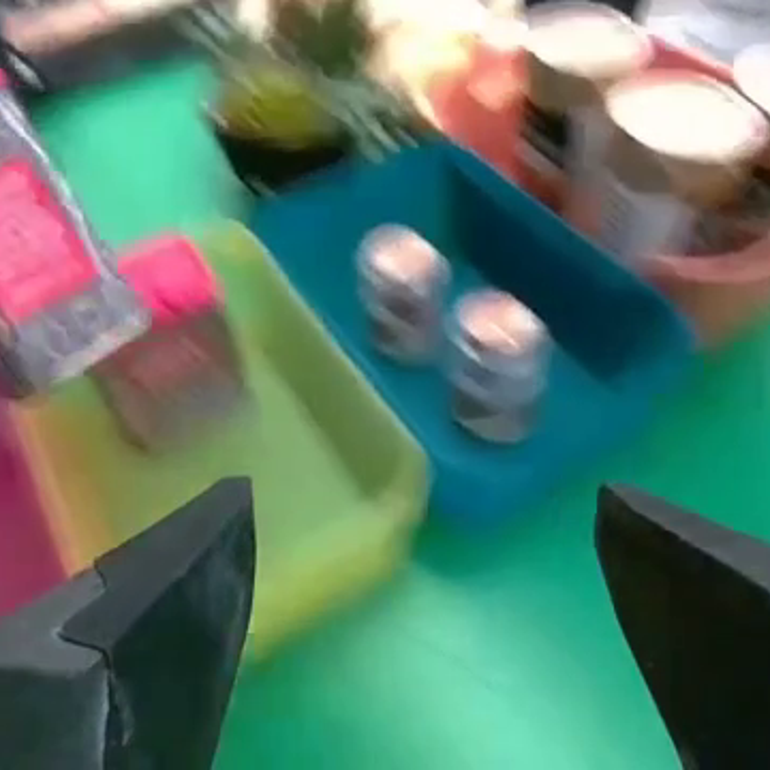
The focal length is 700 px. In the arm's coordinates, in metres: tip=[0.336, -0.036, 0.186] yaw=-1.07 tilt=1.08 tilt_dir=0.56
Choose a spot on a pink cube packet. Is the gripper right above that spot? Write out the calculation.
Pink cube packet: at (170, 321)
Where the gripper would land: below the image
Offset right in the image ≈ -0.106 m
Offset up in the image ≈ 0.156 m
Image right, in the arm's axes = (cos(yaw), sin(yaw)) = (cos(-1.07), sin(-1.07)) = (0.480, -0.877)
Image up, in the arm's axes = (-sin(yaw), cos(yaw)) = (0.877, 0.480)
Move = offset right · image right + offset up · image up = -0.106 · (0.480, -0.877) + 0.156 · (0.877, 0.480) = (0.086, 0.168) m
Target = tip + move = (0.336, -0.036) + (0.086, 0.168) = (0.422, 0.132) m
Distance to move = √(0.086² + 0.168²) = 0.189 m
Lined up (within 0.02 m)? 0.189 ≥ 0.02, so no
